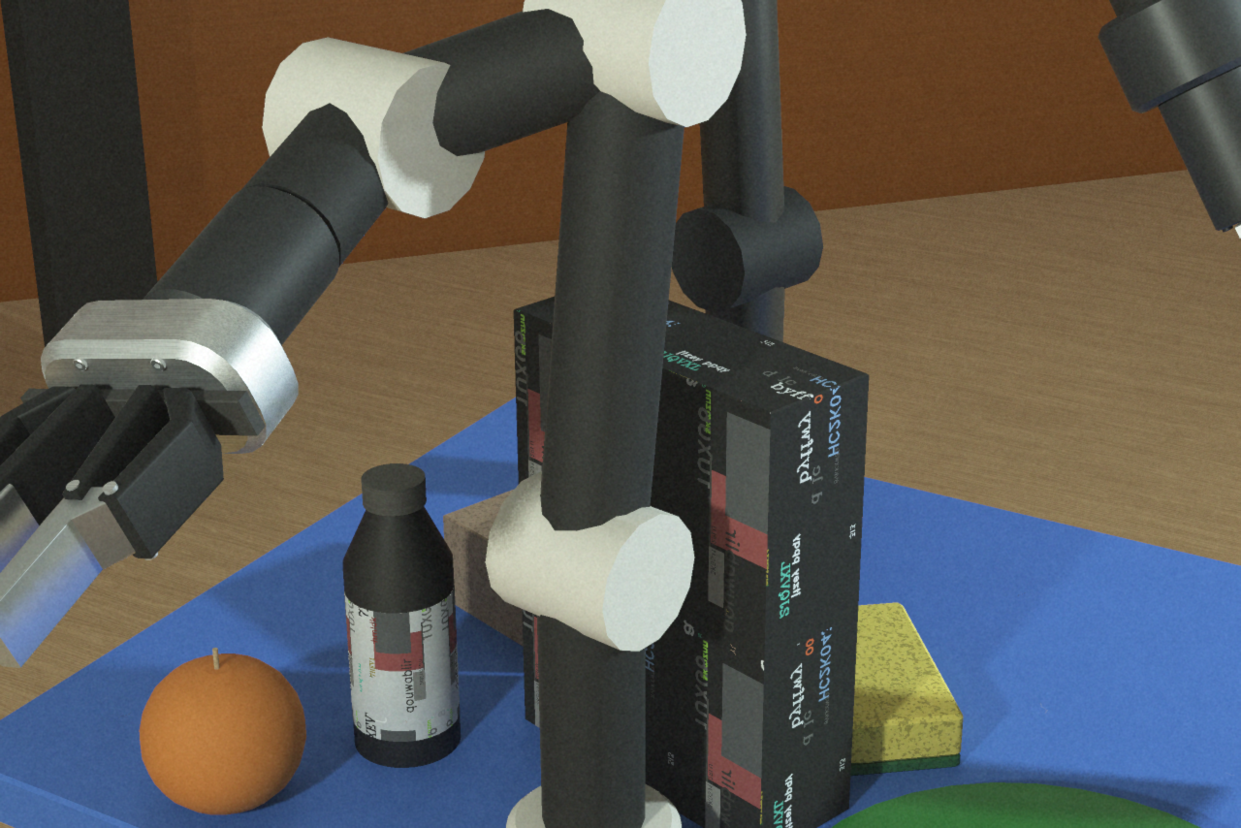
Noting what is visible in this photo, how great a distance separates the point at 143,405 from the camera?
661 millimetres

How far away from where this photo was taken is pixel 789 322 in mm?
3717

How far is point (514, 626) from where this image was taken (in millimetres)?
1111

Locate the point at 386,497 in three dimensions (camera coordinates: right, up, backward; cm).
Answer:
(-10.8, -3.9, -95.9)

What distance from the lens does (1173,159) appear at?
177.89 inches

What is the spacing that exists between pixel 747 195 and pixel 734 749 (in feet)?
1.212

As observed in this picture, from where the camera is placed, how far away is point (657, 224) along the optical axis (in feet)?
2.609

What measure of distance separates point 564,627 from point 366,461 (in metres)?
2.375

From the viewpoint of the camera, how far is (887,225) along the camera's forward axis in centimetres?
420.7

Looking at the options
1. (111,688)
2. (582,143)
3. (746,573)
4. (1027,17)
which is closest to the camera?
(582,143)

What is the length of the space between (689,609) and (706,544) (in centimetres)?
3.7

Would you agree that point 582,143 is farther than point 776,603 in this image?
No

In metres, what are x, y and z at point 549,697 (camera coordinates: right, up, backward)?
(-0.030, -0.119, -0.867)

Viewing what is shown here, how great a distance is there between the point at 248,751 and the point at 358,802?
2.71 inches

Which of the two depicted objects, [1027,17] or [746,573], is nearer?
[746,573]

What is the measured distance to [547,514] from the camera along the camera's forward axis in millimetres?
837

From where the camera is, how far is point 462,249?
13.387ft

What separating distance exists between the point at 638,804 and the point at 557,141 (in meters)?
3.243

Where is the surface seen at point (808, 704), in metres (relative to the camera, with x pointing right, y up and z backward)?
(0.084, -0.129, -0.923)

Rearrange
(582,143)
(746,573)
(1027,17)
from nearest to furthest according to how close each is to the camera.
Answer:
(582,143) → (746,573) → (1027,17)

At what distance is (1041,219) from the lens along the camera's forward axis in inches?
166.72

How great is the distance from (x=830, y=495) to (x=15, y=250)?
317.3 centimetres

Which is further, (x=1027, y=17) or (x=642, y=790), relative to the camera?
(x=1027, y=17)
